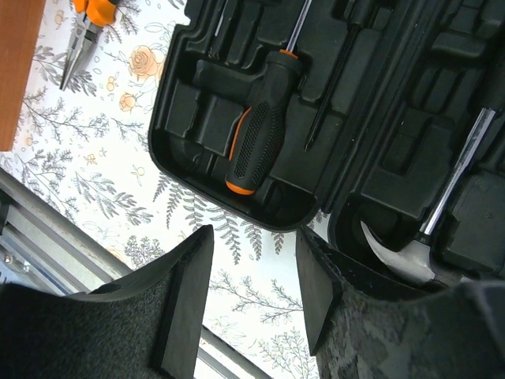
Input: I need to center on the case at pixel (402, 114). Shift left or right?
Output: right
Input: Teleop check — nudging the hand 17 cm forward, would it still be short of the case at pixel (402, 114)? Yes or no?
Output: no
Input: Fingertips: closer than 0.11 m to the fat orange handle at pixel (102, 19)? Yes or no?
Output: no
